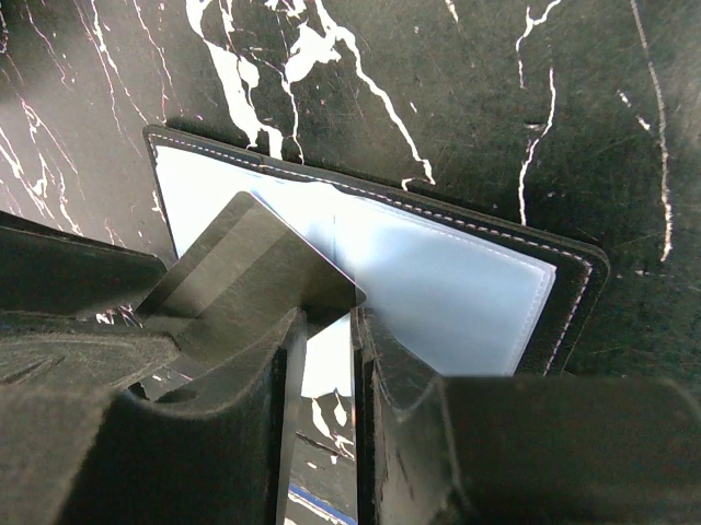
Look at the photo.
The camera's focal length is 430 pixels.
In this photo, of the spot at pixel (408, 304) and the spot at pixel (427, 452), the one closer to the camera is the spot at pixel (427, 452).
Given the spot at pixel (57, 293) and the spot at pixel (431, 197), the farther one from the lens is the spot at pixel (57, 293).
Comparing the spot at pixel (153, 178) and the spot at pixel (56, 372), the more distant object is the spot at pixel (153, 178).
The 3D distance between the spot at pixel (674, 271) and the spot at pixel (56, 372) comes to 6.8 inches.
